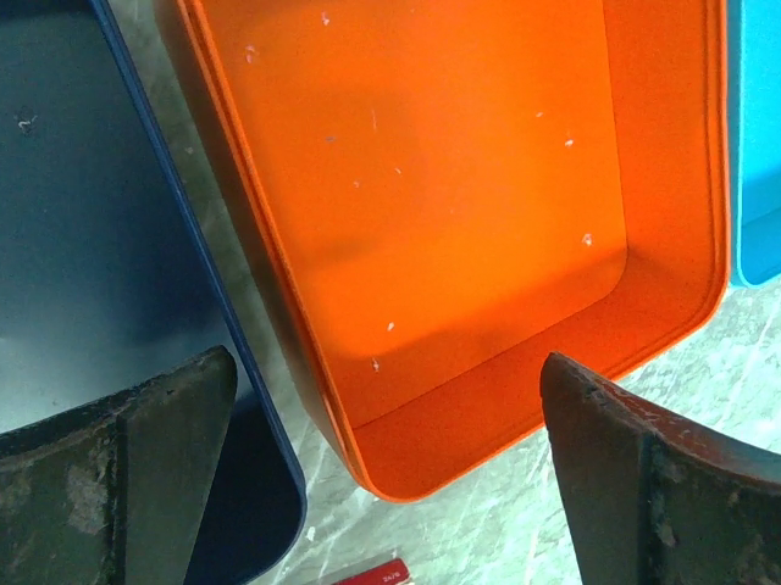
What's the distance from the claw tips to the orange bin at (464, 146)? 10.9 centimetres
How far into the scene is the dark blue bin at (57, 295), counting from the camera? 16.3 centimetres
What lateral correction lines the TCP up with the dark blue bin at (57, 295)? left by 10.4 centimetres
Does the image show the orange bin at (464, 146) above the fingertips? yes
